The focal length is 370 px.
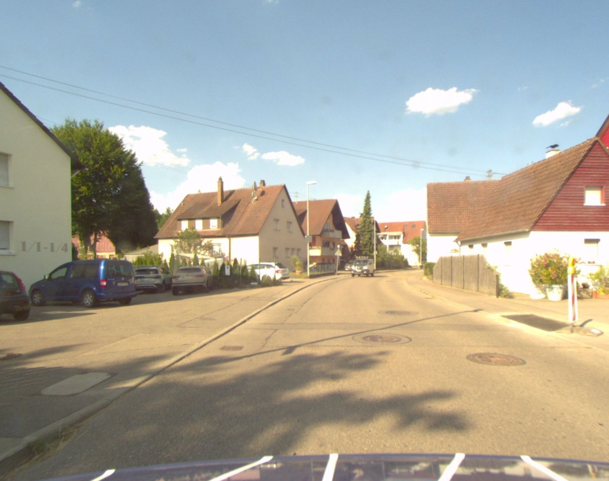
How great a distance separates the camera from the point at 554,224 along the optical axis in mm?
15537

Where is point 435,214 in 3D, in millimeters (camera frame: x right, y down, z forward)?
(13346, -2614, 37093)

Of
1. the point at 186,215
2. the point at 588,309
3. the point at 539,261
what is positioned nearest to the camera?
the point at 588,309

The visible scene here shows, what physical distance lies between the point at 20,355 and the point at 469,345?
8523mm

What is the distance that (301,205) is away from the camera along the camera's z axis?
6001 cm

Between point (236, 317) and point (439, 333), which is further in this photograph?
point (236, 317)

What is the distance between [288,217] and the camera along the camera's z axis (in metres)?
40.5

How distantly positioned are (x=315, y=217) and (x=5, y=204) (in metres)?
42.5

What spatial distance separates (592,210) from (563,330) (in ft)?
32.3

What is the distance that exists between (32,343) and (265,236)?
28.7 m

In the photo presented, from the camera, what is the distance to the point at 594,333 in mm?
8074

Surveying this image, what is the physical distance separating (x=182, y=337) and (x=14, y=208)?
12378 millimetres

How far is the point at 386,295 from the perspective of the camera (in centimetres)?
1980

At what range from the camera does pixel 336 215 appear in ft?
199

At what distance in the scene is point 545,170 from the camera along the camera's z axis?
61.8 feet

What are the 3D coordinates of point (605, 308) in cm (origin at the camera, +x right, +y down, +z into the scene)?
(1169, 262, 1338)

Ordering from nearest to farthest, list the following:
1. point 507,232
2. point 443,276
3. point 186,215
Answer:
point 507,232, point 443,276, point 186,215

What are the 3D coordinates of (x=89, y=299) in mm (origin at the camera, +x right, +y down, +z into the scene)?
(-7845, 2235, 14315)

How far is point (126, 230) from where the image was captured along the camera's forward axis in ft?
169

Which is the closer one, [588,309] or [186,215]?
[588,309]

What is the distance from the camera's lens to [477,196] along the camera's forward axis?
1470 inches

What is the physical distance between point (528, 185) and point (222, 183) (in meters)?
30.4

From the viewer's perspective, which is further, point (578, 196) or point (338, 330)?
point (578, 196)
